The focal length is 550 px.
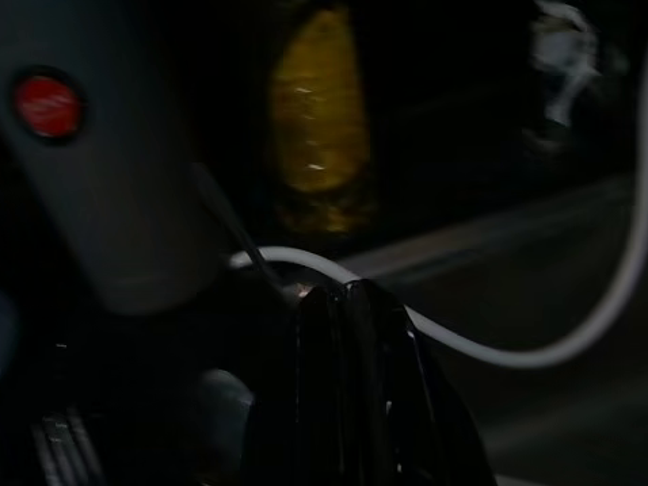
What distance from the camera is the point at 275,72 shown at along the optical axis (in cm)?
37.0

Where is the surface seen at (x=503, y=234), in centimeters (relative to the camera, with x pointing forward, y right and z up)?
(41.7, 13.2, 0.6)

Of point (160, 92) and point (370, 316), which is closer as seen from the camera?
point (370, 316)

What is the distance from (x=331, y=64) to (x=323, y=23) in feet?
0.090

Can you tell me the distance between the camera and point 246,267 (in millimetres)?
392

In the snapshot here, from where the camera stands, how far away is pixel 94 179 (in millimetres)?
311

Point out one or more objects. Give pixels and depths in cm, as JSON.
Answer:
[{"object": "grey jug", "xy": [82, 173], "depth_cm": 30.8}]

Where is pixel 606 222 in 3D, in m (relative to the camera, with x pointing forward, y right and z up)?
(0.428, 0.212, 0.016)

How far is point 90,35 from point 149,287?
156 millimetres

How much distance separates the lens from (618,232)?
1.419 ft

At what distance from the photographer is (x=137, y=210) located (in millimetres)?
327

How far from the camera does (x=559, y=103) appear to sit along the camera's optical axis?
1.289ft

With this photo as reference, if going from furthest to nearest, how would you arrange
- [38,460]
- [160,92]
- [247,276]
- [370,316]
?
[247,276] → [160,92] → [38,460] → [370,316]

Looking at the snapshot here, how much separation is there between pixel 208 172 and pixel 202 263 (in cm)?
6.1

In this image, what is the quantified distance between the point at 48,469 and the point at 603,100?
0.408m

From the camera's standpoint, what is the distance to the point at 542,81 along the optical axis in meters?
0.428

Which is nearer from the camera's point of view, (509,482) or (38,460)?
(38,460)

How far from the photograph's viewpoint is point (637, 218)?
16.47 inches
